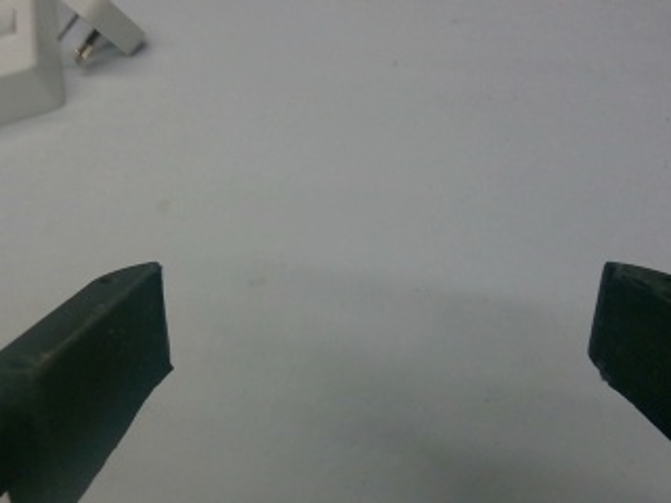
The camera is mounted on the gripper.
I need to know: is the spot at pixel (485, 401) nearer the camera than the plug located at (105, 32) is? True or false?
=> true
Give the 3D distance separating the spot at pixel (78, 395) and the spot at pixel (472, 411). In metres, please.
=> 0.107 metres
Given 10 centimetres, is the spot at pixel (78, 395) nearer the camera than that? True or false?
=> true
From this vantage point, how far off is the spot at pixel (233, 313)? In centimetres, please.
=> 15.9 centimetres
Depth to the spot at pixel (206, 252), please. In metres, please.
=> 0.174 metres
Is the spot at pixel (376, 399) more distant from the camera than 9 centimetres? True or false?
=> true
